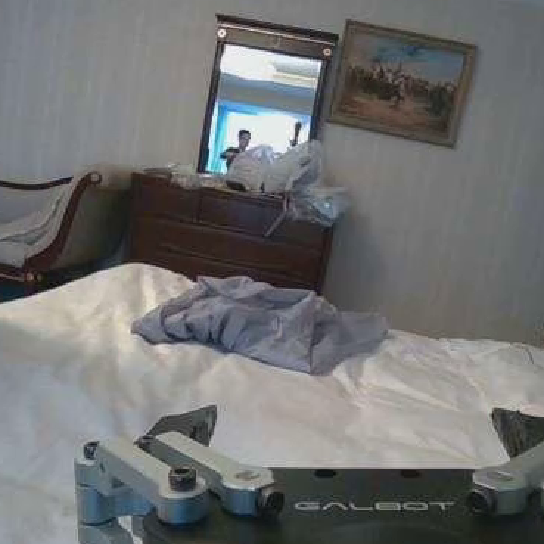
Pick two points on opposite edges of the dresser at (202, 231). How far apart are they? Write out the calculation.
True size ≈ 112.8 cm
Edges: (130, 219), (328, 253)
Size in the image = √((328 - 130)² + (253 - 219)²) = 201 px
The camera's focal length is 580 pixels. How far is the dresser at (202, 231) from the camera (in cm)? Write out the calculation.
Distance from the camera = focal length · true size / size in the image = 580 · 112.8 / 201 = 325.5 cm
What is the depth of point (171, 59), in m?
3.605
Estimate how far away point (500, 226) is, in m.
3.613
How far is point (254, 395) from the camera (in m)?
0.949
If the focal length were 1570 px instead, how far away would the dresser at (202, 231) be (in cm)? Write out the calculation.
Distance from the camera = focal length · true size / size in the image = 1570 · 112.8 / 201 = 881.1 cm
